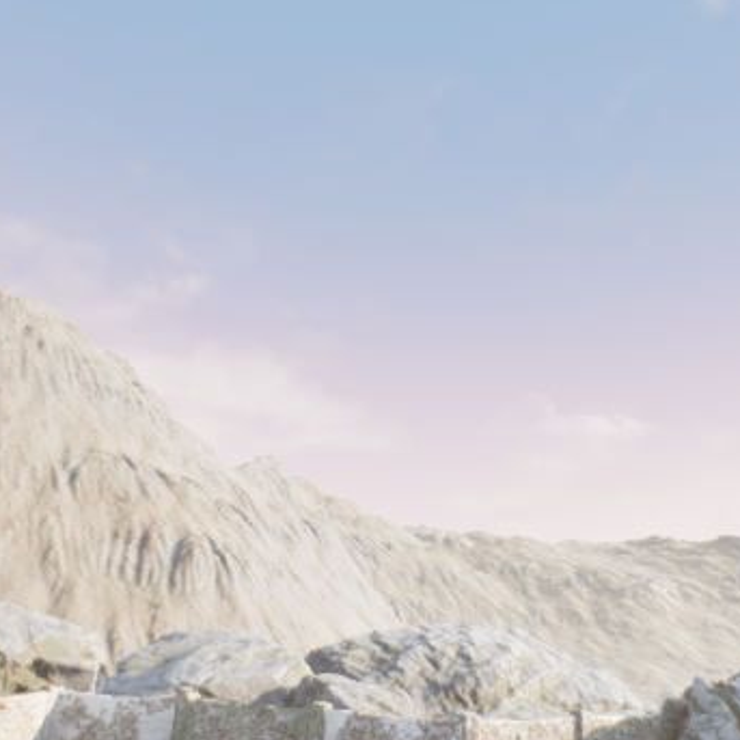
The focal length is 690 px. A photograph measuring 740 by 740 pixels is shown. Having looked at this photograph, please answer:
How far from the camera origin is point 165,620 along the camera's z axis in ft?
176

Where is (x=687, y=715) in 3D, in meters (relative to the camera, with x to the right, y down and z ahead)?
(13.47, 14.71, 27.42)

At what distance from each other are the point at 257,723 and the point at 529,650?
658 inches

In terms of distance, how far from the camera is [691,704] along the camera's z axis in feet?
88.0

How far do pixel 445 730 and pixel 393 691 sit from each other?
302 inches

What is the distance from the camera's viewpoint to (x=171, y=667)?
3271 centimetres

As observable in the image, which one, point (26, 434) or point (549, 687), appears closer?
point (549, 687)

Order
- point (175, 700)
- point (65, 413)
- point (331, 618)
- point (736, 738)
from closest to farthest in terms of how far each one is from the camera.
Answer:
point (736, 738) → point (175, 700) → point (331, 618) → point (65, 413)

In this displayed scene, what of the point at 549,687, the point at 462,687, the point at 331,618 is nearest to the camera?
the point at 462,687

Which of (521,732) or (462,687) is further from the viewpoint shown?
(462,687)

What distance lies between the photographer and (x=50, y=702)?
29.8 metres

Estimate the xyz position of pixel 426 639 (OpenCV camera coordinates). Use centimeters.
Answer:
(330, 1532, 3781)

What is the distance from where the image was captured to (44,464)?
69088 mm

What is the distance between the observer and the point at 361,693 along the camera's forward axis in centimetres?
2988

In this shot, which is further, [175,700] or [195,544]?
[195,544]

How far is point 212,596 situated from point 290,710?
109 ft

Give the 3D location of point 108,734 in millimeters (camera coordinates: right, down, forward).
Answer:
(-10806, 15486, 29248)

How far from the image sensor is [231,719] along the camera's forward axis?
1101 inches

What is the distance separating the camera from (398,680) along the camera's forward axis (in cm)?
3272

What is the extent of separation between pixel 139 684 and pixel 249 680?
530cm

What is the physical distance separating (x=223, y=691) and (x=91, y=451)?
165 ft

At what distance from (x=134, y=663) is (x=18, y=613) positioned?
6.02 metres

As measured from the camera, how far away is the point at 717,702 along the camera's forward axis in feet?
86.1
